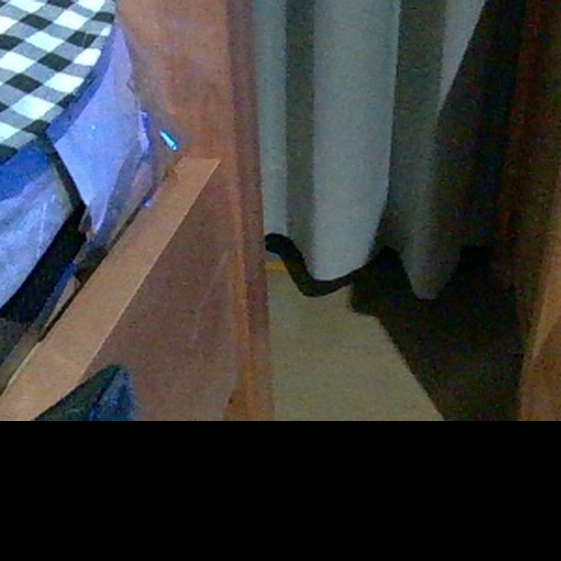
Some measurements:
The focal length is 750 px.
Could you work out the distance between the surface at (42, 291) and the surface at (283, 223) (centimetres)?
66.2 centimetres
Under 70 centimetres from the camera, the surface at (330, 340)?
No
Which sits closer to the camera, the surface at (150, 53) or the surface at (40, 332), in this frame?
The surface at (40, 332)
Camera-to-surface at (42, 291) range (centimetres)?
30.5 centimetres
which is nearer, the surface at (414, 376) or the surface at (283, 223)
The surface at (414, 376)
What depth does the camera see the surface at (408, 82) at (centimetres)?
83.5 centimetres
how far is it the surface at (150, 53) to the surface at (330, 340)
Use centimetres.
54.7 centimetres
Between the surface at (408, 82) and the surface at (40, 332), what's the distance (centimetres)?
61.6 centimetres
